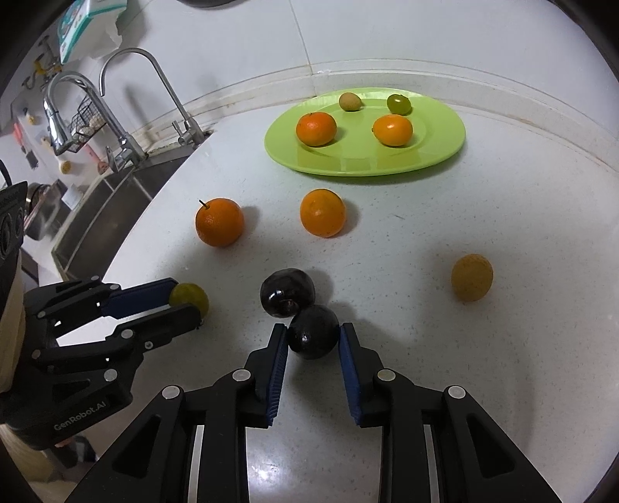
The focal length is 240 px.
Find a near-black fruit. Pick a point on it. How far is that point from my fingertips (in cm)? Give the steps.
Where the fingertips would meet: pixel (314, 331), depth ≈ 12.9 cm
Near-black fruit: pixel (286, 290), depth ≈ 12.3 cm
Forward = object depth - fingertip depth = 12.3 - 12.9 = -0.6 cm
Right of the fingertips ≈ -1.4 cm
Down from the fingertips ≈ -2.4 cm
Straight-line distance = sqrt(forward^2 + right^2 + down^2) = sqrt((-0.6)^2 + (-1.4)^2 + (-2.4)^2) = 2.8 cm
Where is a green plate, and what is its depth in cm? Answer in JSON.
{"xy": [355, 154], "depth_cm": 20.2}
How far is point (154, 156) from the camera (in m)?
0.46
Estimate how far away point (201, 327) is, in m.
0.15
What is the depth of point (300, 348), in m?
0.11
